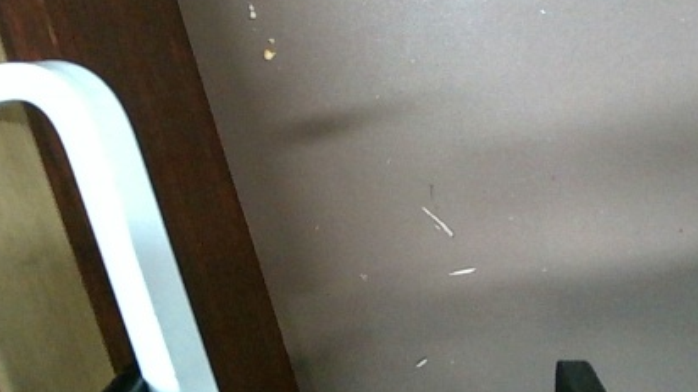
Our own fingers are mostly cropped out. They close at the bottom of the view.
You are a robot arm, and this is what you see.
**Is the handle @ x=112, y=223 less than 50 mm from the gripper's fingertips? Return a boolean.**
false

